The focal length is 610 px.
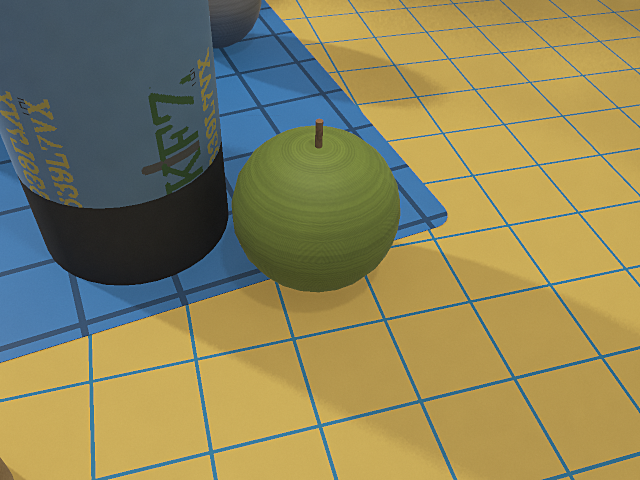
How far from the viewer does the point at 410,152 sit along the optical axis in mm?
300

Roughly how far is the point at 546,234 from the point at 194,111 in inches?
6.16

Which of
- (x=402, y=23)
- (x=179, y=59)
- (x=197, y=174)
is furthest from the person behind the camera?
(x=402, y=23)

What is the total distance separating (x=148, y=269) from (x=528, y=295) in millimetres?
146

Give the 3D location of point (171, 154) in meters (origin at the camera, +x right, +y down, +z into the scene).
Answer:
(-0.049, -0.028, 0.203)

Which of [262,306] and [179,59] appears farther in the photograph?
[262,306]

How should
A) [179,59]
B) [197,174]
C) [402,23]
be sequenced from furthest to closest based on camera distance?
1. [402,23]
2. [197,174]
3. [179,59]

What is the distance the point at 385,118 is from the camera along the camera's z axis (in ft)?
1.051

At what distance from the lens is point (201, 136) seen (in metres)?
0.212

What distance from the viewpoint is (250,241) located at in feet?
0.685

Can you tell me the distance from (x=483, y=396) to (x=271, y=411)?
7.1cm

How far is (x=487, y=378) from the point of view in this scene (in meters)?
0.211

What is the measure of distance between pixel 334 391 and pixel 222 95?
0.188m

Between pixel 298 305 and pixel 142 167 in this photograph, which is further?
pixel 298 305

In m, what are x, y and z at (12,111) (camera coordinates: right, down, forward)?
(-0.092, -0.039, 0.184)

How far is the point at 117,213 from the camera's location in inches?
8.21

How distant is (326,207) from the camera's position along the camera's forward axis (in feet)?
0.644

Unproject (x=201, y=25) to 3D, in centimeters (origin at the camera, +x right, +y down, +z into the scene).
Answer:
(-3.7, -6.7, 19.2)

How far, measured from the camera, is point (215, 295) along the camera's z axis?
233 millimetres

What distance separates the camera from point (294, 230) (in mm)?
198

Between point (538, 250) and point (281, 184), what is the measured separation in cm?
12.0

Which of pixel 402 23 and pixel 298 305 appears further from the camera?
pixel 402 23
